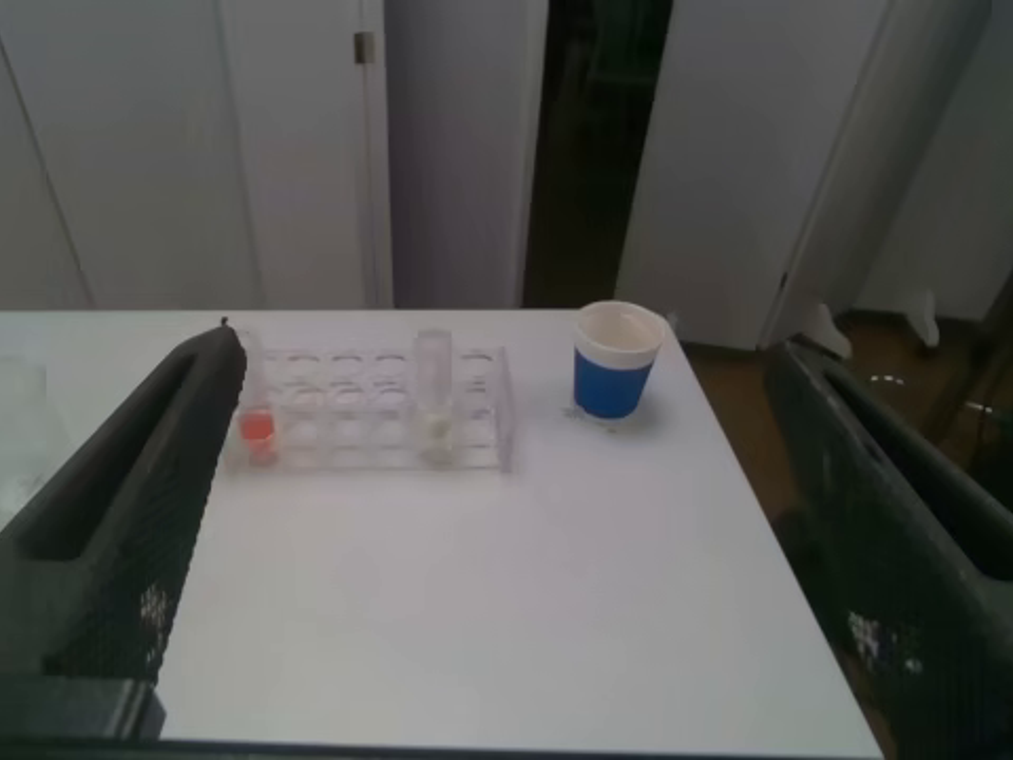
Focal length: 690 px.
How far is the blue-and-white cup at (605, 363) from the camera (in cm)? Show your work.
Real size ≈ 10.0 cm
Edges: (587, 411), (629, 305)
Size in the image = sqrt((629 - 587)^2 + (411 - 305)^2) = 114 px
Depth = focal length * real size / size in the image = 690 * 10.0 / 114 = 60.5 cm
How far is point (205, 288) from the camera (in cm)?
156.3
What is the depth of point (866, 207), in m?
1.677
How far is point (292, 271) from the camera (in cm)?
144.2
